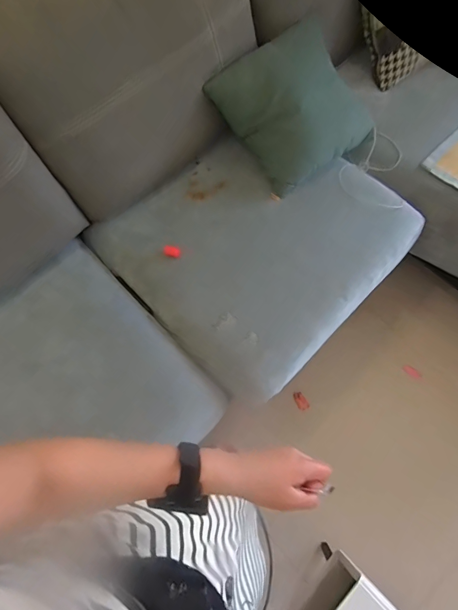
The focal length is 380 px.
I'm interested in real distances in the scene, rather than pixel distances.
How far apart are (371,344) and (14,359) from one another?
1.239 meters

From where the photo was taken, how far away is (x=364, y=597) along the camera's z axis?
2.522 ft

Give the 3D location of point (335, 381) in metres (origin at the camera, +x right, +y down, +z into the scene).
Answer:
(0.428, 0.307, 1.518)

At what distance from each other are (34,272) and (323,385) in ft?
3.671

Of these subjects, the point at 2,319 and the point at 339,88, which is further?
the point at 339,88

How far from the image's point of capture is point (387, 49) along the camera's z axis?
3.924 feet

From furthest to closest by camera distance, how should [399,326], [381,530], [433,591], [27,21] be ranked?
[399,326] → [381,530] → [433,591] → [27,21]

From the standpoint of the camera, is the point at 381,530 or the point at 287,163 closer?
the point at 287,163

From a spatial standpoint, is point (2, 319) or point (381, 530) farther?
point (381, 530)

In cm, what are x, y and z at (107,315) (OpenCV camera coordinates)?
(-30.2, 2.7, 93.6)

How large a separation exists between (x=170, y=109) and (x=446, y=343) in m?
1.251

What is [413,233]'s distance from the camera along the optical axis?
3.481 ft

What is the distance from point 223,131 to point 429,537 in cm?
138.7

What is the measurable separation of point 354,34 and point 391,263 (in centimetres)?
79.8

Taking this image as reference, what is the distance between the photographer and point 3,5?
0.820 metres

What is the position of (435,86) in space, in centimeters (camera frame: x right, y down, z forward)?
(68.6, -72.4, 125.0)

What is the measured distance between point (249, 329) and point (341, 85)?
78.3 centimetres

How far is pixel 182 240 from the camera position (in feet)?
3.428

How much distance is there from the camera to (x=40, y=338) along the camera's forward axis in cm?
94.6

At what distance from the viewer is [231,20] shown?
3.283 ft

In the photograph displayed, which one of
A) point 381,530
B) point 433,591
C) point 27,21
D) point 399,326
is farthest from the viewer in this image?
point 399,326

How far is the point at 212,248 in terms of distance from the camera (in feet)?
3.295

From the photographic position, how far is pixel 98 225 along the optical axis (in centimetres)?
112.3
